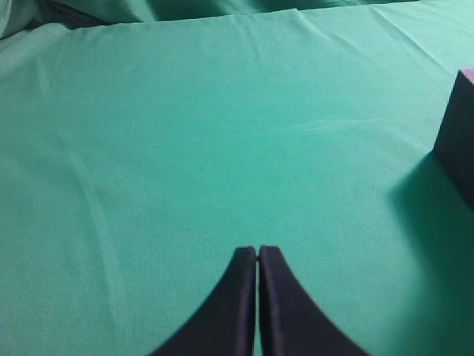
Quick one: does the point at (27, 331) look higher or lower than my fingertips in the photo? lower
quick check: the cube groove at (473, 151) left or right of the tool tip right
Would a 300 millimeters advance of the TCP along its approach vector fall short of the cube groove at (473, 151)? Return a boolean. false
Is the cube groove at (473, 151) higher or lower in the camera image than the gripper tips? higher
